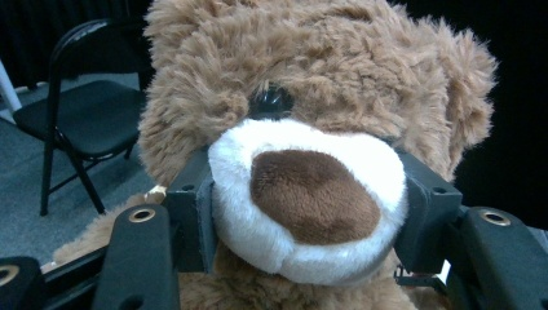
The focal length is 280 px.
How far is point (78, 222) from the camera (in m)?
1.072
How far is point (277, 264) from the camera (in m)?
0.081
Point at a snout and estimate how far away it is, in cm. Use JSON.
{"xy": [310, 200], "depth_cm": 7.8}
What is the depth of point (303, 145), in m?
0.086
